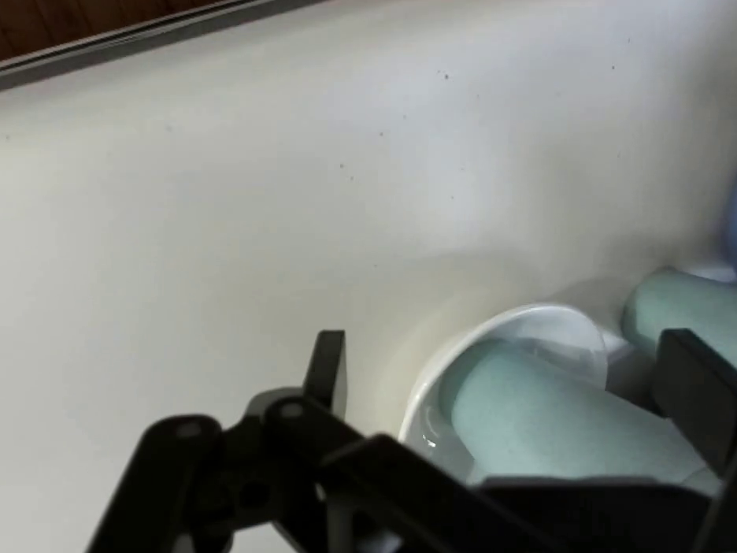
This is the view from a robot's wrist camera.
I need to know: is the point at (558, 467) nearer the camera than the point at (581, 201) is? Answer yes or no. yes
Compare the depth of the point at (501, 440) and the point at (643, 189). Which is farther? point at (643, 189)
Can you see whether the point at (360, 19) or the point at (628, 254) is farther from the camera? point at (628, 254)
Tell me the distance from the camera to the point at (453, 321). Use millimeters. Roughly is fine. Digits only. 299
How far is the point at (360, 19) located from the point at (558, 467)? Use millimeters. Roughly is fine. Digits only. 196
